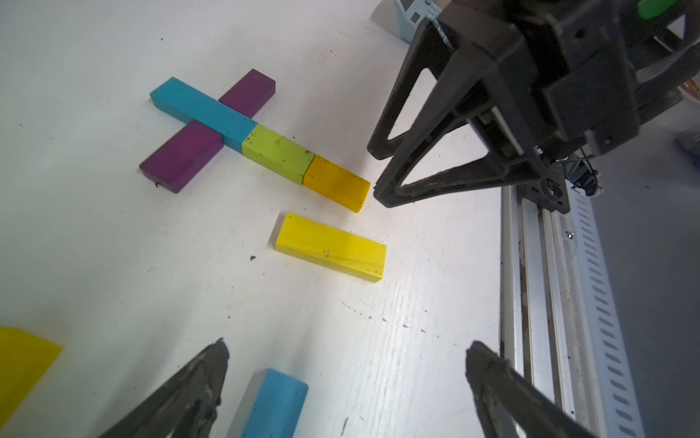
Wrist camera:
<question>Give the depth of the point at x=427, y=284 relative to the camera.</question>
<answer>22 cm.</answer>
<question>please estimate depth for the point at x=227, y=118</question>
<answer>Somewhere near 23 cm.</answer>
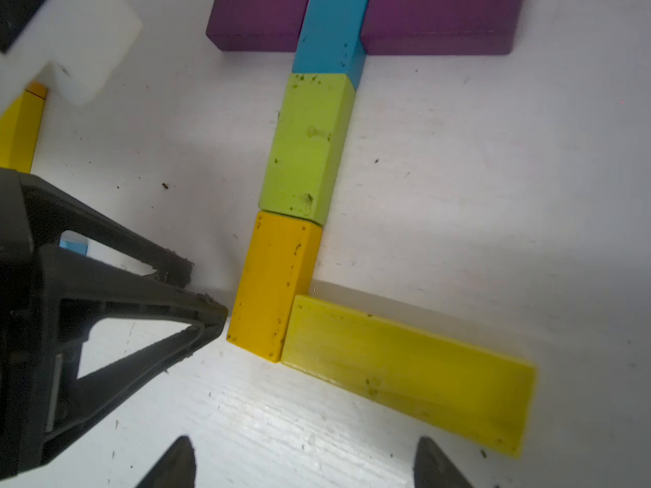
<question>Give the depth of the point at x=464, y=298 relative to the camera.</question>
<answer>14 cm.</answer>
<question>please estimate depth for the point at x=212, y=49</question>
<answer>Somewhere near 20 cm.</answer>
